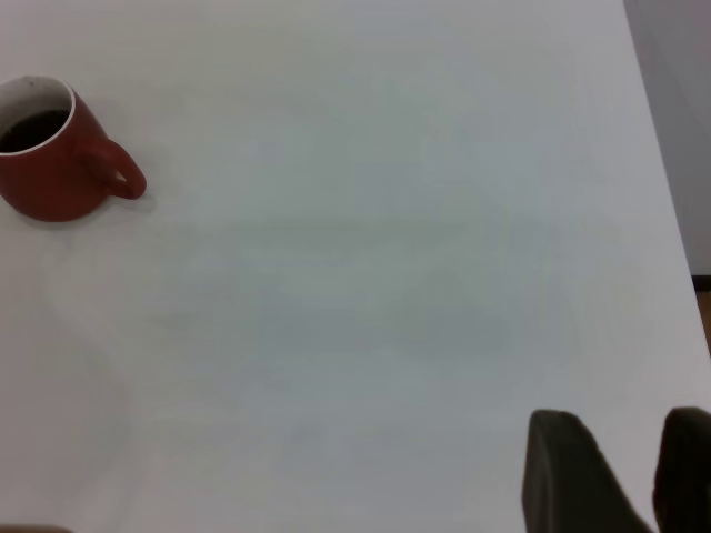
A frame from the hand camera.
**Question:** What's the camera's distance to point column 100, row 79?
**Answer:** ~64.1cm

**Question:** Find the distance between point column 253, row 160 and the camera.
**Answer:** ~59.4cm

**Question:** How far is point column 253, row 160 away from point column 423, row 287?
**Answer:** ~19.0cm

**Question:** Pick the farther one: point column 348, row 493 or point column 423, row 287.
**Answer:** point column 423, row 287

**Question:** what is distance of point column 16, row 441 to the camera
**Answer:** ~47.6cm

**Question:** Point column 16, row 441 is how far from point column 348, row 493?
**Answer:** ~23.5cm

